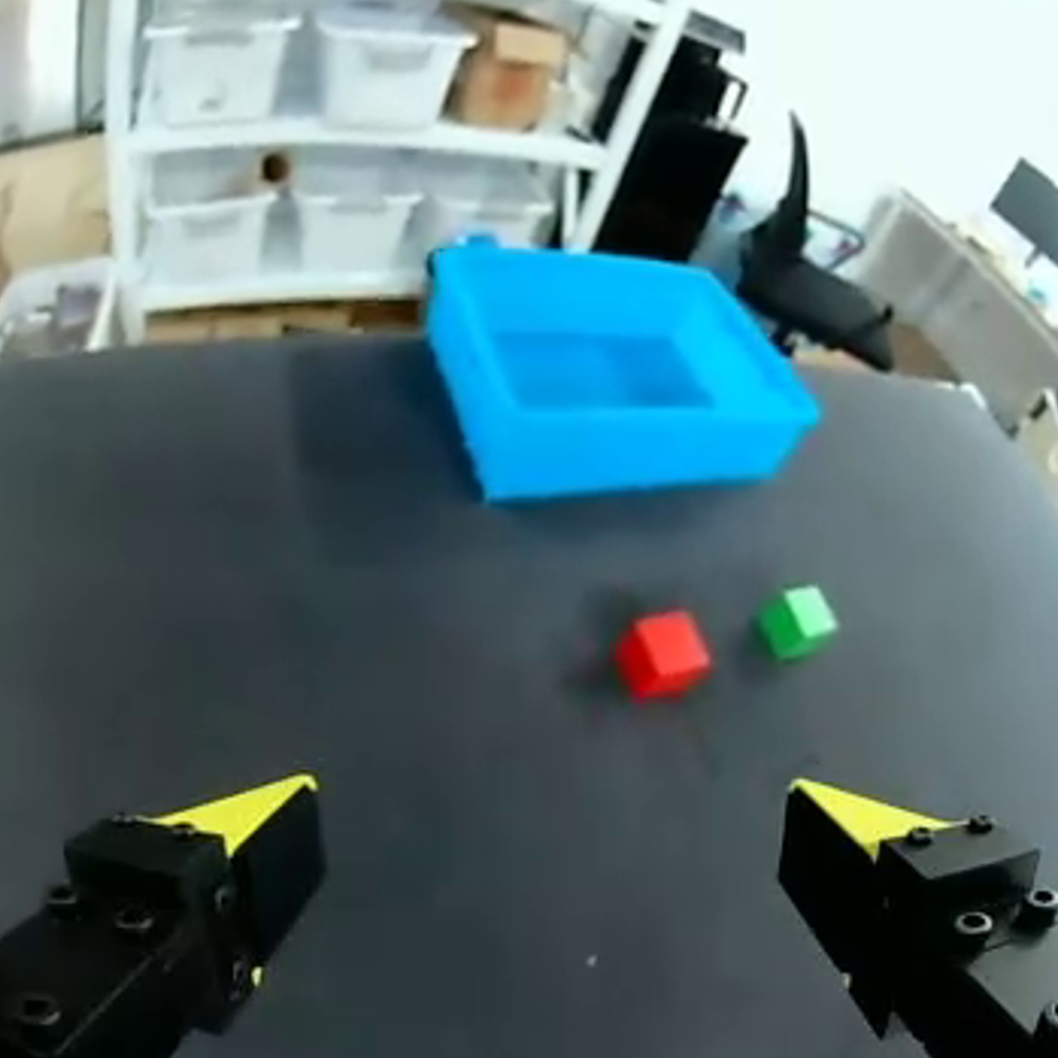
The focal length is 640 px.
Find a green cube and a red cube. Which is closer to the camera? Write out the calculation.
Green cube: pixel (798, 622), depth ≈ 34.1 cm
Red cube: pixel (662, 653), depth ≈ 29.9 cm
Compare the depths: 29.9 < 34.1
Closer to the camera: red cube
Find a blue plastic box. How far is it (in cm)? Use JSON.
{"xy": [601, 374], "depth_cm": 45.6}
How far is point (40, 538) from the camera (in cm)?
24.7
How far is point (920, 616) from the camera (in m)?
0.423
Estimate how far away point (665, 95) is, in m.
1.421
